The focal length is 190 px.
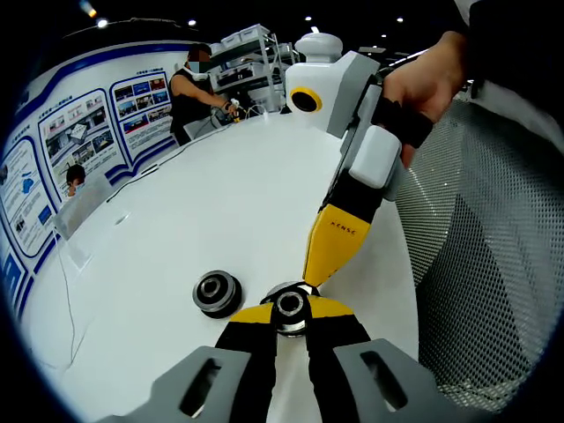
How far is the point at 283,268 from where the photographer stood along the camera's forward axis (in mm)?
176

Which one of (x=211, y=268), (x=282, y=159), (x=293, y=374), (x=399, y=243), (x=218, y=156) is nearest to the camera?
(x=293, y=374)

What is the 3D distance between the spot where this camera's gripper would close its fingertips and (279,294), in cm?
1.3

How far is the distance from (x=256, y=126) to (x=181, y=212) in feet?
2.671

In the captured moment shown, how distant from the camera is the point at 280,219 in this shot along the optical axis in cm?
23.7

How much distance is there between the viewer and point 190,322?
13.6cm

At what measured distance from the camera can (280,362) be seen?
0.339ft

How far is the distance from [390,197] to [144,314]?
10.33 inches

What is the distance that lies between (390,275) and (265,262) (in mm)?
123

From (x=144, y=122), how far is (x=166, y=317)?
260.7cm

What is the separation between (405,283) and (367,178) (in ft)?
0.360

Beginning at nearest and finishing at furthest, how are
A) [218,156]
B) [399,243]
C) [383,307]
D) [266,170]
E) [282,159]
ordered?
[383,307] < [399,243] < [266,170] < [282,159] < [218,156]

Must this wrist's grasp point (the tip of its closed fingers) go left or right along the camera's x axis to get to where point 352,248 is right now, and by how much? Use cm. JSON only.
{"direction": "right", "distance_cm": 3.3}

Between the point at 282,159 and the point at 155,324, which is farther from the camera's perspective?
the point at 282,159

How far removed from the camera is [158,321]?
0.137 m

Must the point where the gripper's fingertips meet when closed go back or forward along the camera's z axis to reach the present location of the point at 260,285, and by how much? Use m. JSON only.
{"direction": "forward", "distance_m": 0.048}

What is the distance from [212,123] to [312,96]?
1.698 meters

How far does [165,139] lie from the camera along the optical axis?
6.635ft

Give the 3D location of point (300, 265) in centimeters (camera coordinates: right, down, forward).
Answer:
(1.3, 4.8, 17.4)

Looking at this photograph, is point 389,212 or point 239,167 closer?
point 389,212

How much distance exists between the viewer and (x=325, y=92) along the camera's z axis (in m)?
0.115

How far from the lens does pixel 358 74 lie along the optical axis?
0.310 ft

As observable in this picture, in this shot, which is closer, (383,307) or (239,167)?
(383,307)

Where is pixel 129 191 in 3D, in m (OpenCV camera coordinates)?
(-0.659, -0.102, 0.571)

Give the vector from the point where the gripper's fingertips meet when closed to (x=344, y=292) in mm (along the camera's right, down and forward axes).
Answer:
(45, 6, 27)

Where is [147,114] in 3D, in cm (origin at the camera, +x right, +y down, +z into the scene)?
(-181.2, -132.5, 163.9)

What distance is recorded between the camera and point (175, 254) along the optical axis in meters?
0.217
